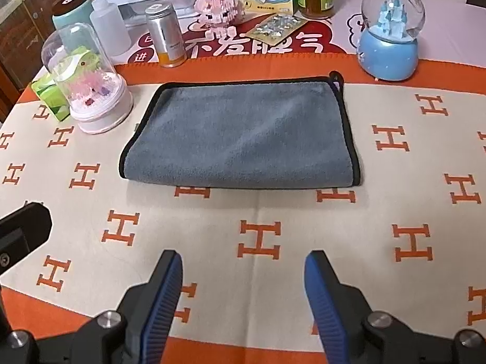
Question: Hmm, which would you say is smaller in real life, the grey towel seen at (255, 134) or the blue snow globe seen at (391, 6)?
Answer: the blue snow globe

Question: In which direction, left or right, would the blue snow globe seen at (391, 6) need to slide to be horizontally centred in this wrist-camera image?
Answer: left

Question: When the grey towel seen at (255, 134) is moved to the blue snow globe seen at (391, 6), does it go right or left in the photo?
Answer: right

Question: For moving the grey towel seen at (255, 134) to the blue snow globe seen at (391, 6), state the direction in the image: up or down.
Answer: up

